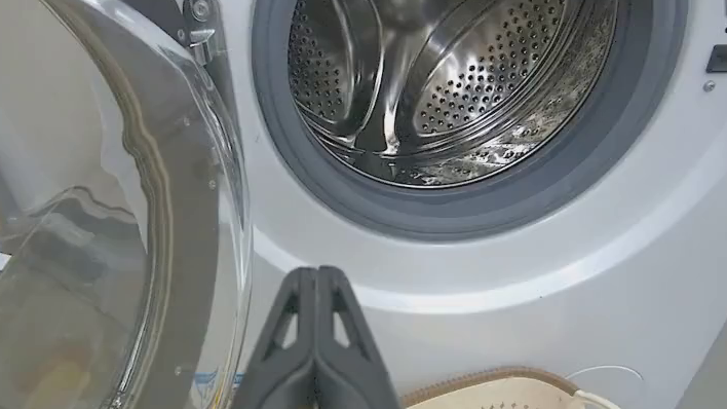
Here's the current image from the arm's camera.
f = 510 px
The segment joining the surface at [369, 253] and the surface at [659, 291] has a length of 11.6 inches.
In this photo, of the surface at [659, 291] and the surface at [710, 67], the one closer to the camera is the surface at [710, 67].
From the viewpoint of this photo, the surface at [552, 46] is 25.4 inches away.
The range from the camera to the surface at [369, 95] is 32.0 inches.
